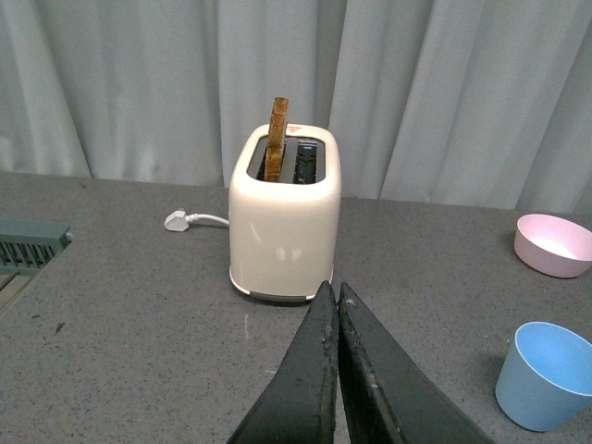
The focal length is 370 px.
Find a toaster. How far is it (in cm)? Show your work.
Location: (284, 219)
Endpoints: (228, 212), (339, 212)
Size in the image = 339 - 228 = 111 px
Actual size: about 12.3 cm
Depth = focal length * actual size / size in the image = 370 * 12.3 / 111 = 41.0 cm
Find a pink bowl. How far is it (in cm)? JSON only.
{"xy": [558, 258], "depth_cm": 52.1}
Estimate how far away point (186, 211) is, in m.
0.647
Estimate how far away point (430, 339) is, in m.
0.436
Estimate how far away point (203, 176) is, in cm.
72.2
